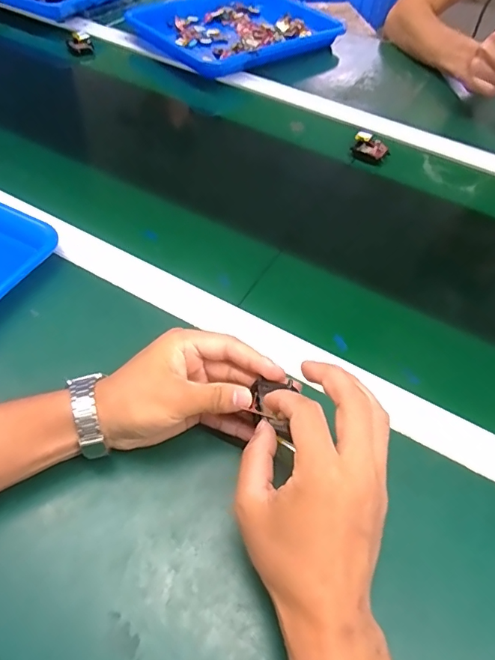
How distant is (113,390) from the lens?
308 mm

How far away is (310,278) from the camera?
0.47 m

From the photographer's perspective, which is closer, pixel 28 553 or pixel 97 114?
pixel 28 553

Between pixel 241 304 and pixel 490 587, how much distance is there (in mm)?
295

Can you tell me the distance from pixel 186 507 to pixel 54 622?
0.11m

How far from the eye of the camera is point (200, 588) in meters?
0.30

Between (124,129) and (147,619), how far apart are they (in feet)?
3.74

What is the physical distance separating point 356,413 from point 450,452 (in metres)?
0.15

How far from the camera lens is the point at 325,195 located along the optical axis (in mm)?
629

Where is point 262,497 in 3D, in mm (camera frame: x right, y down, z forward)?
(8, 96, 261)

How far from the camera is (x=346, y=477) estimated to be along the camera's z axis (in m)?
0.24

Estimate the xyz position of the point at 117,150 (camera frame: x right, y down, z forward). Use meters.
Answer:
(-0.345, -0.473, 1.202)

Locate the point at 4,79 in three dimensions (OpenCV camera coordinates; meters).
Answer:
(-0.464, -0.476, 0.863)

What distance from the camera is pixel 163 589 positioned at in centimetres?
29.3

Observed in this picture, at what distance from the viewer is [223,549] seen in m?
0.31

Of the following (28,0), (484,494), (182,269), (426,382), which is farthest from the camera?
(28,0)

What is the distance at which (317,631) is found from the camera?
0.759 feet

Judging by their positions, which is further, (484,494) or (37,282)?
(37,282)

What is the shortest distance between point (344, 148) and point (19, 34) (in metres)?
0.64

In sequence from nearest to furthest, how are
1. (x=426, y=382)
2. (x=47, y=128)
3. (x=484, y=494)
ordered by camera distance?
(x=484, y=494)
(x=426, y=382)
(x=47, y=128)

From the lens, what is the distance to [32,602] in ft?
0.94

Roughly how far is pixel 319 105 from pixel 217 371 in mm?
537

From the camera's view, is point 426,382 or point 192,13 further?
point 192,13
